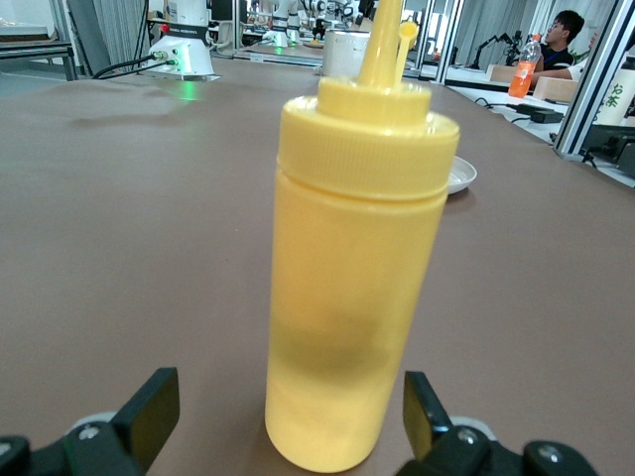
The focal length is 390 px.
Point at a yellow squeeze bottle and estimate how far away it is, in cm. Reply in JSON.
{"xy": [364, 154], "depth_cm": 10.6}
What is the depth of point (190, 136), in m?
0.659
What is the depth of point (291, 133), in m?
0.115
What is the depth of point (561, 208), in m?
0.525
